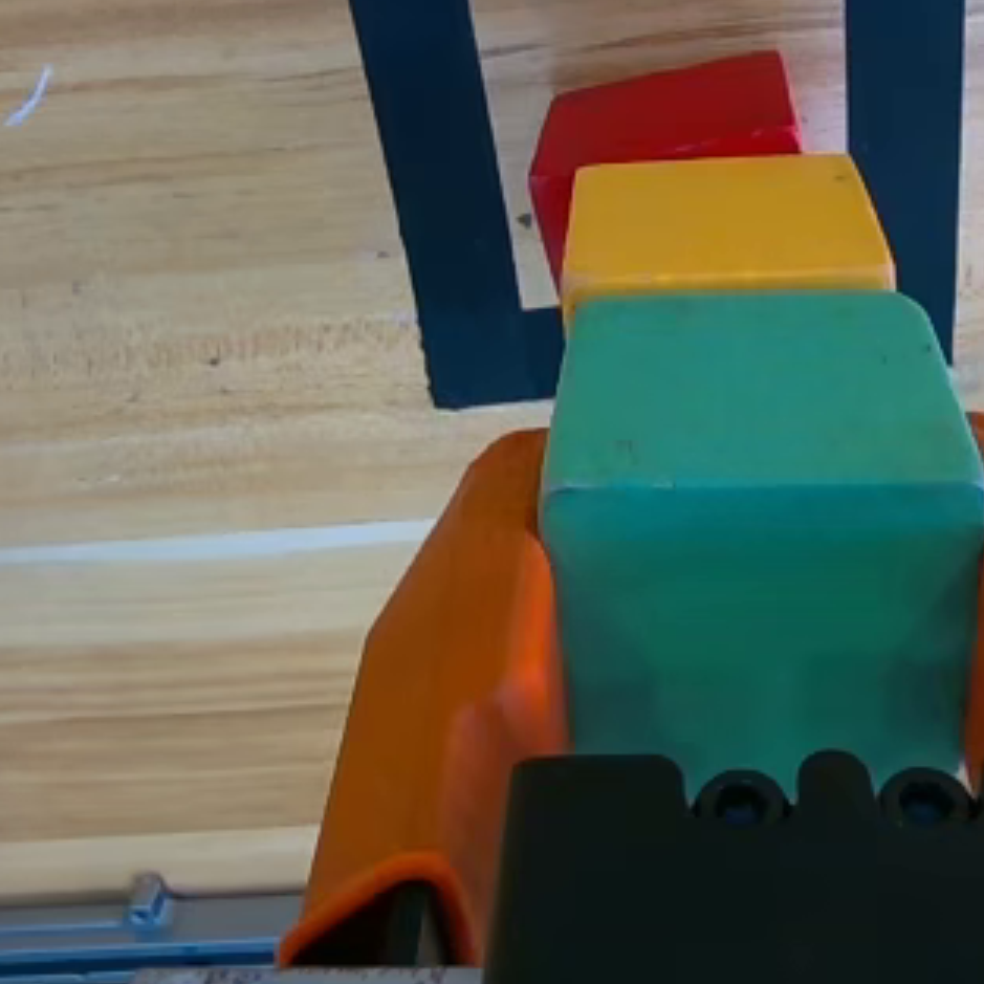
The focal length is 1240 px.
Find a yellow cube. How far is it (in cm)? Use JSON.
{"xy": [724, 227], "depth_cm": 15.0}
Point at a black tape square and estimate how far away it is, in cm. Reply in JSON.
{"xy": [910, 42], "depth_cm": 20.8}
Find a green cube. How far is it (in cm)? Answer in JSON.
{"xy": [759, 532], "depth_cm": 11.3}
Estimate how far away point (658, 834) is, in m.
0.07
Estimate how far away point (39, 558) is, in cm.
26.6
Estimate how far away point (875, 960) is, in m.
0.07
